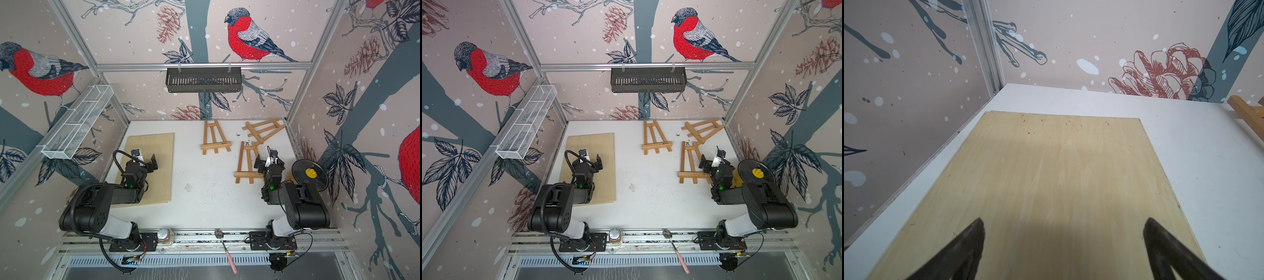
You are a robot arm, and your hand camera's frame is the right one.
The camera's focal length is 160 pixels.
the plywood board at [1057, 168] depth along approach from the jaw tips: 11.8 centimeters
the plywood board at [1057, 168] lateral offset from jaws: Left 0.7 centimeters
